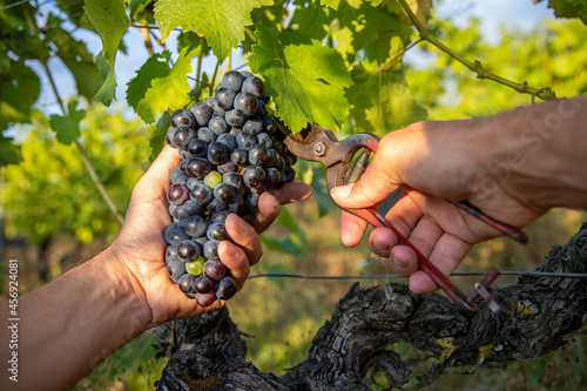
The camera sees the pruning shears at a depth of 45.9 centimeters.
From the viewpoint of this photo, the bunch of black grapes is 42.5 centimeters away.
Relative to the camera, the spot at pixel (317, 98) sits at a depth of 45.0 centimeters.
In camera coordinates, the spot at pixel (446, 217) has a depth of 47.1 centimeters.
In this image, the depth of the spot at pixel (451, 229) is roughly 46.9 centimeters.
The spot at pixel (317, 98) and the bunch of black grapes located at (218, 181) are 10.2 centimeters apart.
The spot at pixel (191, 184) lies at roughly 42.5 centimeters from the camera.
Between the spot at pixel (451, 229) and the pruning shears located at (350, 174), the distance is 9.5 centimeters.
